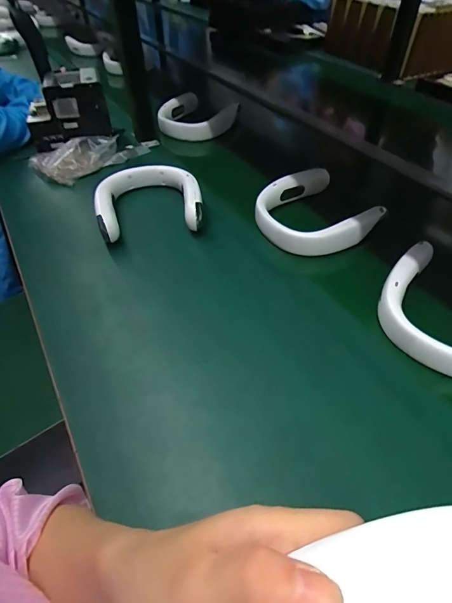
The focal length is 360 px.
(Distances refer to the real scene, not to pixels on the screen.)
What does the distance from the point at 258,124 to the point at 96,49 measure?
2.331ft

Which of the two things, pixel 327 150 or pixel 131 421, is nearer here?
pixel 131 421

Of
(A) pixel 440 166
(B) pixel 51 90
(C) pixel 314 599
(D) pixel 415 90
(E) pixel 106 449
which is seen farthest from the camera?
(A) pixel 440 166

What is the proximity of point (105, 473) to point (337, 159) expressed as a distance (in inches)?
55.74

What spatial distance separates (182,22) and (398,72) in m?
1.716

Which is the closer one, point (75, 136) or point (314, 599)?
point (314, 599)

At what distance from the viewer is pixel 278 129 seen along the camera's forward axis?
4.035 feet

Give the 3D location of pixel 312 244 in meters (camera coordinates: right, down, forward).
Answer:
(0.145, -0.095, 0.599)

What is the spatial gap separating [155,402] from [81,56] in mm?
1455

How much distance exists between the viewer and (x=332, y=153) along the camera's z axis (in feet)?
4.607

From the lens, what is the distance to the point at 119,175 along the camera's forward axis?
2.300 feet

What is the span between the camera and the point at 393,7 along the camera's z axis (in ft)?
4.322

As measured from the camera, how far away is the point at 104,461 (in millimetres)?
386

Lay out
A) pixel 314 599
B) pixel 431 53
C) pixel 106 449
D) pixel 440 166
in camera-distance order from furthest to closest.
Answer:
pixel 440 166 > pixel 431 53 > pixel 106 449 > pixel 314 599

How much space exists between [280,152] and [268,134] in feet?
0.349

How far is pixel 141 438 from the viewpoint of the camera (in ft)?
1.322

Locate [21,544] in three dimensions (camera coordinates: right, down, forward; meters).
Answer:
(-0.142, 0.168, 0.248)

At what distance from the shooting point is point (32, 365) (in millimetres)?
692

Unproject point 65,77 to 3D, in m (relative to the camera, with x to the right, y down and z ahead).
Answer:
(-0.345, -0.482, 0.769)

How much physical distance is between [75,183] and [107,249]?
231 mm

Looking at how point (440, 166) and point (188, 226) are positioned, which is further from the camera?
point (440, 166)

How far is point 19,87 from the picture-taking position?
94.4 centimetres

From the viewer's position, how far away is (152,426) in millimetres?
410
